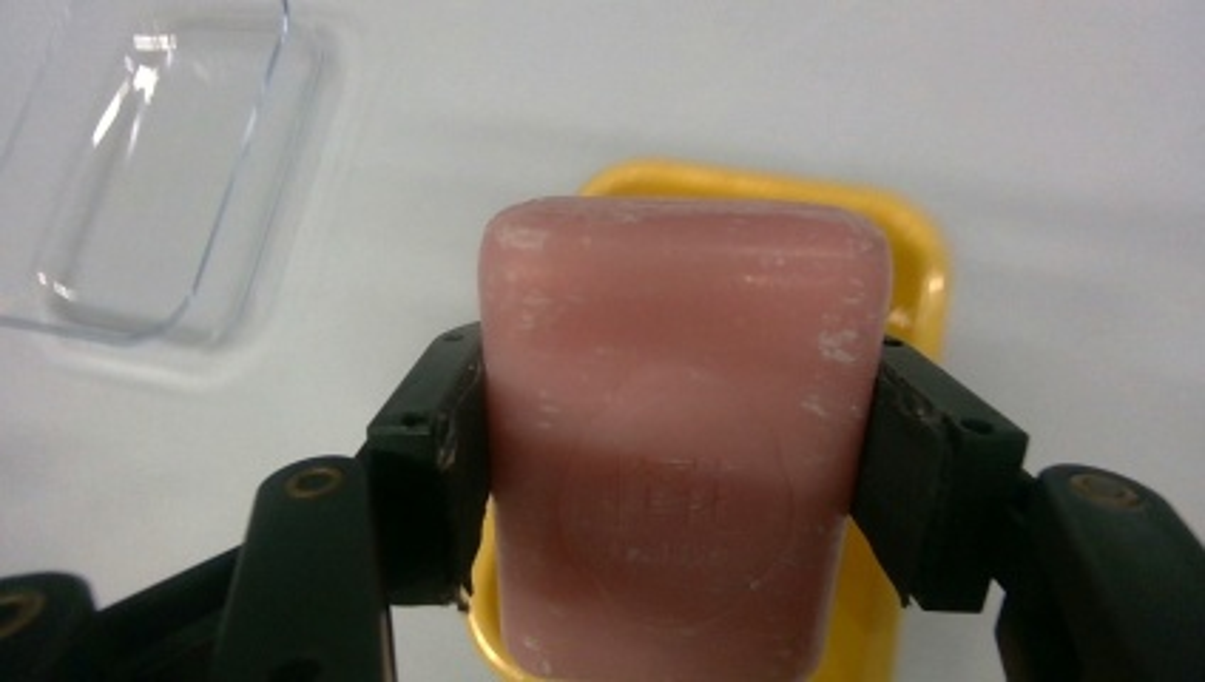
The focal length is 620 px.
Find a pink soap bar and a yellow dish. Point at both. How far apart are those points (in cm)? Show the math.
Pink soap bar: pixel (683, 316), depth: about 7.0 cm
Yellow dish: pixel (865, 618), depth: about 12.8 cm
Gap in the image plane: about 7.6 cm
Depth gap = 12.8 - 7.0 = 5.8 cm
Distance = sqrt(gap in the image plane^2 + depth gap^2) = sqrt(7.6^2 + 5.8^2) = 9.6 cm
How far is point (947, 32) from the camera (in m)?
0.192
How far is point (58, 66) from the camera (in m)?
0.258
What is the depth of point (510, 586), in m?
0.081
